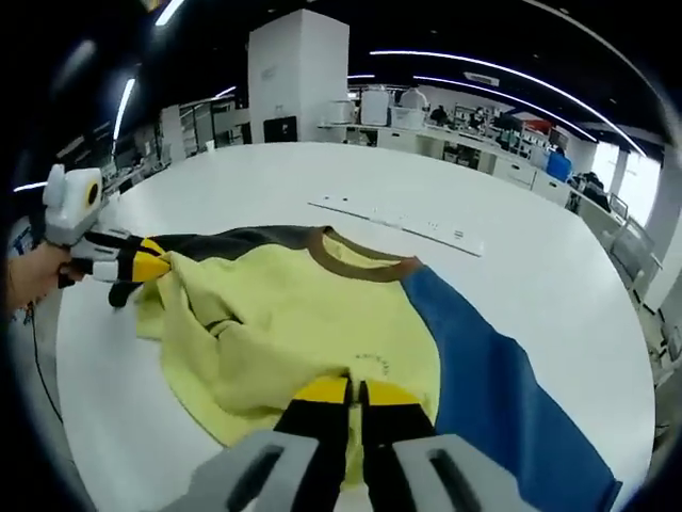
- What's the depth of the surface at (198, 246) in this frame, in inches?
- 9.9 in
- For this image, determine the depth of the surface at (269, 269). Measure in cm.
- 22.4 cm
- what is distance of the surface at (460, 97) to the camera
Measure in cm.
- 360.5 cm
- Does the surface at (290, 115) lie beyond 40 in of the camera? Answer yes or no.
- yes
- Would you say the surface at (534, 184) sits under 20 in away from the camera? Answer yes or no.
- no
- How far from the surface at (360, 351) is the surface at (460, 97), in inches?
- 237.2 in
